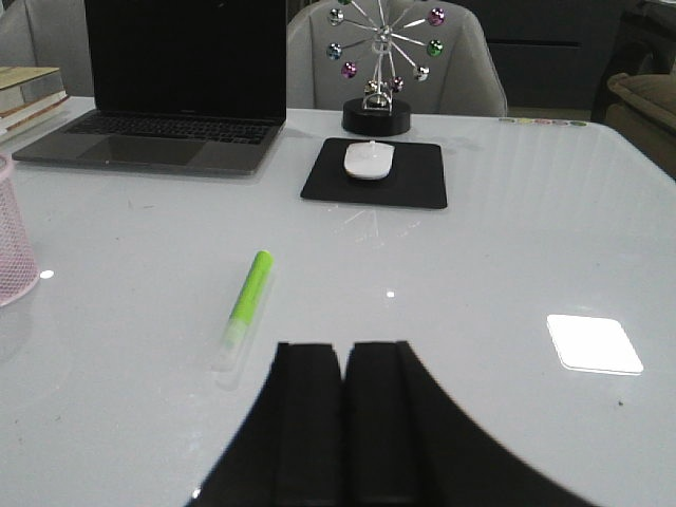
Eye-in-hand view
(1) What distance is pixel x=436, y=31 from the camera at? [centimeters]
Solution: 98.4 cm.
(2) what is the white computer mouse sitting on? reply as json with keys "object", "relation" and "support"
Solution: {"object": "white computer mouse", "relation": "on", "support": "black mouse pad"}
(3) Find how much deeper pixel x=382, y=276 is than pixel x=304, y=471 in this image. [centimeters]
Solution: 37.4 cm.
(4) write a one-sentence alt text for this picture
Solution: a gripper reaches over a white table with a green marker, a laptop, a mouse and a few other items on it.
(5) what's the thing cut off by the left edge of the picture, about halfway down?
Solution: a pink mesh container
(6) How much distance separates the camera from the green marker @ x=243, y=305? [centimeters]
Solution: 38.8 cm.
(7) Nearer to camera: pixel x=185, y=45, or pixel x=474, y=372?
Solution: Pixel x=474, y=372.
